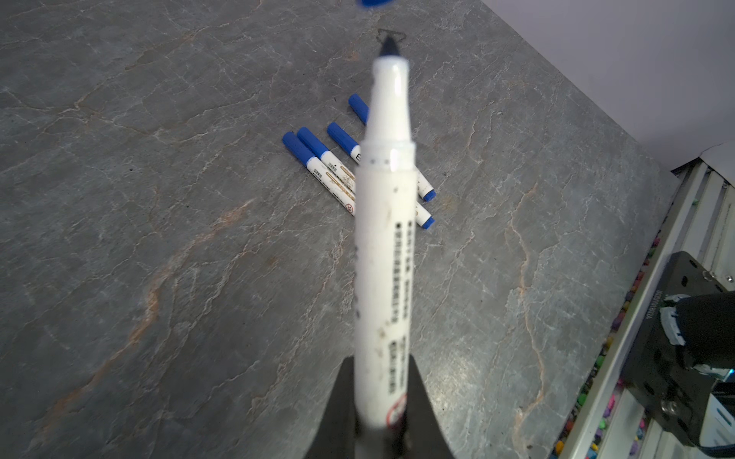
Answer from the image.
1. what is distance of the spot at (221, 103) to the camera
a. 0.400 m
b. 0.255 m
b.
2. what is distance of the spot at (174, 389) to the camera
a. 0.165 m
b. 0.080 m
a.
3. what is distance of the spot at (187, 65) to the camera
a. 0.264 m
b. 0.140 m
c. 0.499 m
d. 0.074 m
a.
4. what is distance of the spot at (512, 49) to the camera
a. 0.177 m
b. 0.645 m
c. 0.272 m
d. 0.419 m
d.
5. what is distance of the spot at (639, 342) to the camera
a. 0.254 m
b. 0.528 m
a.
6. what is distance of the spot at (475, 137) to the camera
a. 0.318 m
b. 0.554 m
a.
